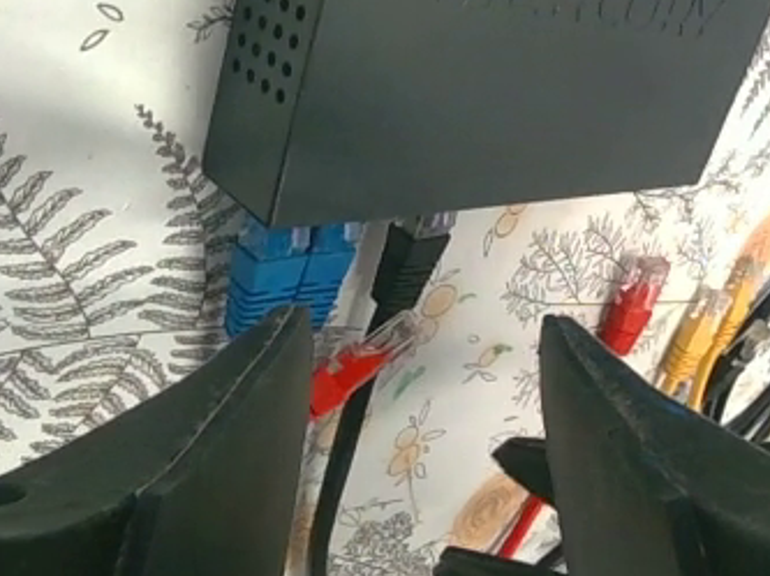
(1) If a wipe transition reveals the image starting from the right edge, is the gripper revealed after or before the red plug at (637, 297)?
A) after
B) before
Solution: A
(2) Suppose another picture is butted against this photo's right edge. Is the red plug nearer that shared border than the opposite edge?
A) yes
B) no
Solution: A
